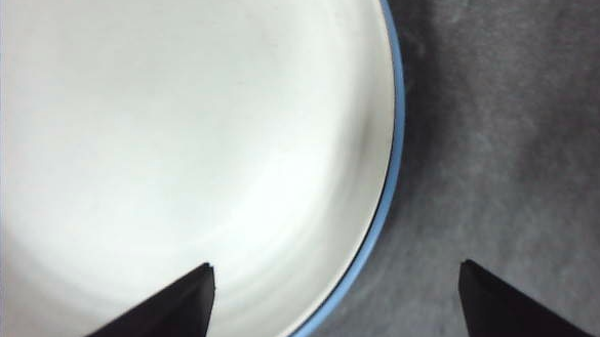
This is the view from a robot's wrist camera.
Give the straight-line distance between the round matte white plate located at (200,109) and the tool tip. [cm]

9.4

